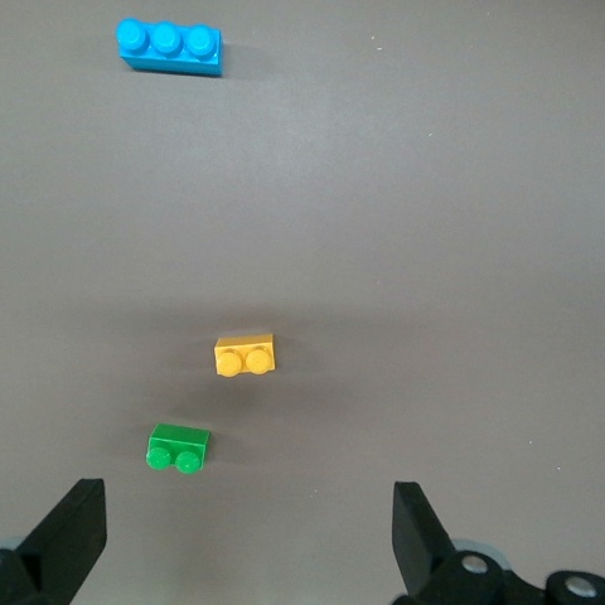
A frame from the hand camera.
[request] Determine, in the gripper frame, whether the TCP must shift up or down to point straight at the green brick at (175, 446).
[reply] The gripper should go down.
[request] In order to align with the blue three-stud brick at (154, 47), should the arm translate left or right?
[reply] Left, as far as I can tell.
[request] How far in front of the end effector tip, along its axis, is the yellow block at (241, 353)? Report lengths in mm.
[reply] It's 348 millimeters.
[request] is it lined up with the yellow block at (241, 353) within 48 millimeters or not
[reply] yes
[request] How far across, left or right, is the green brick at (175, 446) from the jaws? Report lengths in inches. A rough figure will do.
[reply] Just about 4 inches left.
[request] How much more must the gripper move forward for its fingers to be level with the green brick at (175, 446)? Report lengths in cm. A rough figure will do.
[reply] About 36 centimeters.
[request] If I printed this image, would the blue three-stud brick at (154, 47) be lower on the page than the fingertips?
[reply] No.
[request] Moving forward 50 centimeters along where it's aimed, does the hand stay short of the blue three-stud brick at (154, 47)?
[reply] no
